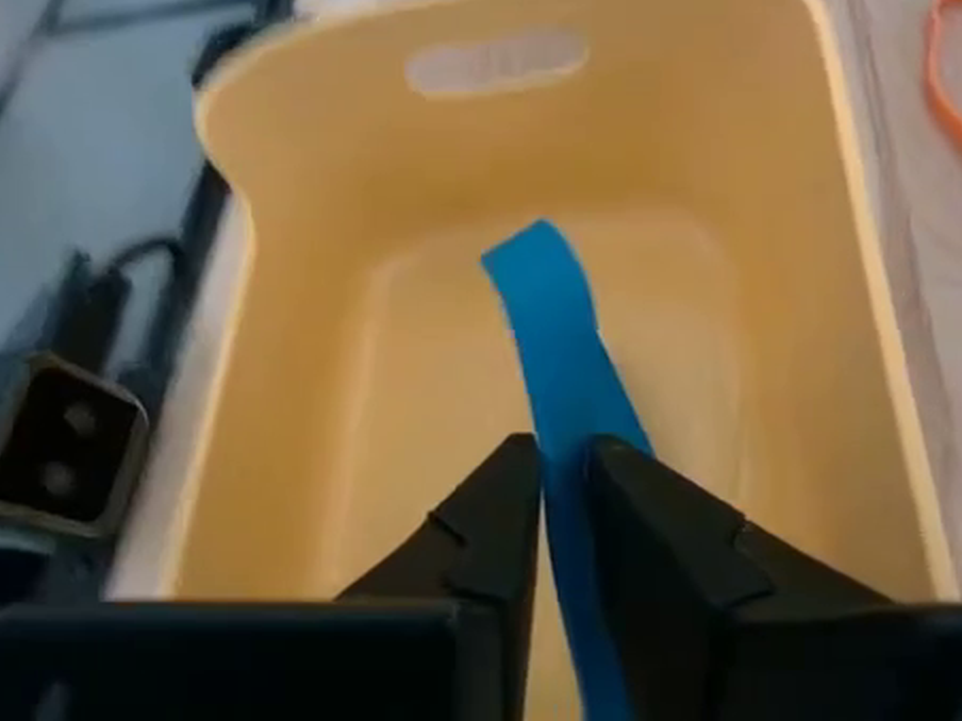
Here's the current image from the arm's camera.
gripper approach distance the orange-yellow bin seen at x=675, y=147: 3.7 in
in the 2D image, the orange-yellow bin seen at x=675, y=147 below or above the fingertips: above
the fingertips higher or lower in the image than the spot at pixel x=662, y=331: lower
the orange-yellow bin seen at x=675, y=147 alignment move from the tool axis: right 1.5 in and up 1.6 in
